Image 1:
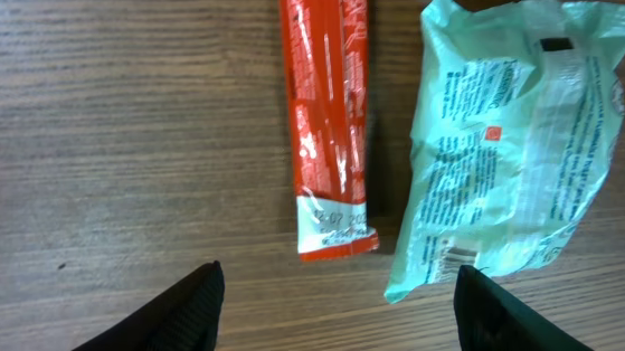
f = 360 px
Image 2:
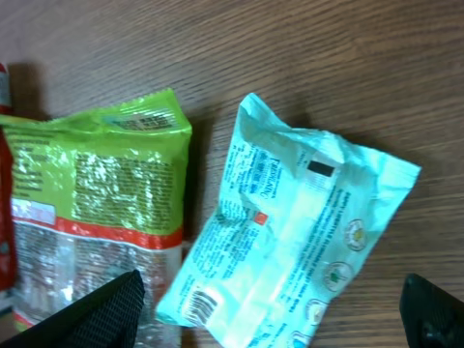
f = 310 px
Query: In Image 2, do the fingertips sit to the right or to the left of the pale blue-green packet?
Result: left
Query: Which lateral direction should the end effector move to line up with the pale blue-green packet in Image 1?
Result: right
